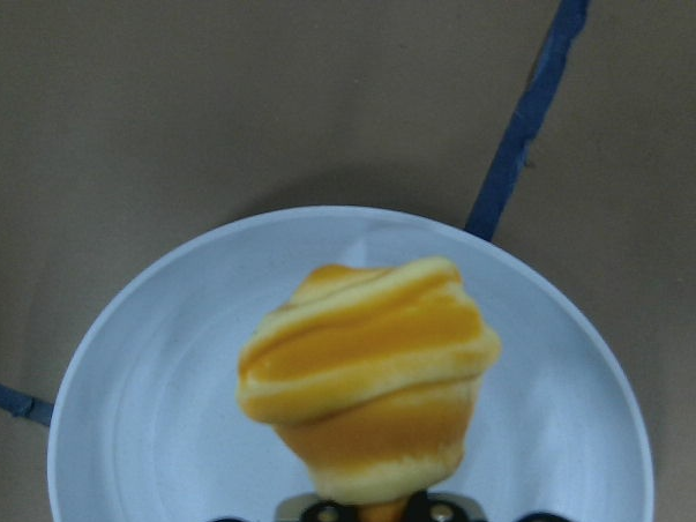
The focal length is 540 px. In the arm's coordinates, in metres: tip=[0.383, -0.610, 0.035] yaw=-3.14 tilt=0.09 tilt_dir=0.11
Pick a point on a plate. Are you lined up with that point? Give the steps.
Plate: pixel (156, 455)
Where the gripper would land: (370, 418)
Offset right in the image ≈ -0.081 m
Offset up in the image ≈ -0.012 m
Image right, in the arm's axes = (cos(yaw), sin(yaw)) = (cos(-3.14), sin(-3.14)) = (-1.000, -0.002)
Image up, in the arm's axes = (-sin(yaw), cos(yaw)) = (0.002, -1.000)
Move = offset right × image right + offset up × image up = -0.081 × (-1.000, -0.002) + (-0.012) × (0.002, -1.000) = (0.081, 0.012) m
Goal = tip + move = (0.383, -0.610) + (0.081, 0.012) = (0.464, -0.598) m
Distance to move = √(0.081² + 0.012²) = 0.082 m
Lined up (within 0.02 m)? 0.082 ≥ 0.02, so no
